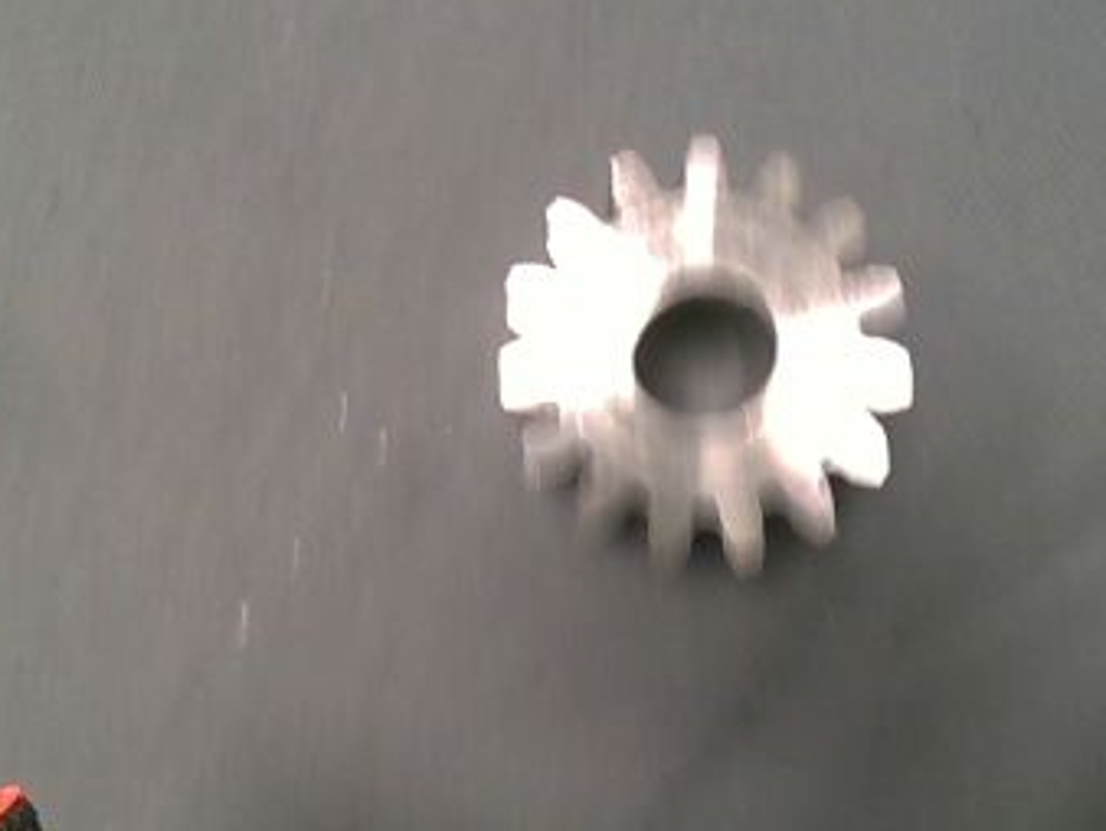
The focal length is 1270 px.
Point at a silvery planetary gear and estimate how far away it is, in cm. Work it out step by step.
Position in the image: (701, 247)
Edges: (551, 256), (887, 465)
Span in the image = sqrt((887 - 551)^2 + (465 - 256)^2) = 396 px
Real span: about 4.0 cm
Depth = focal length * real span / span in the image = 1270 * 4.0 / 396 = 12.8 cm
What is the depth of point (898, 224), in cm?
14.9
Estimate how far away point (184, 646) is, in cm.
15.1
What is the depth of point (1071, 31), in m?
0.148
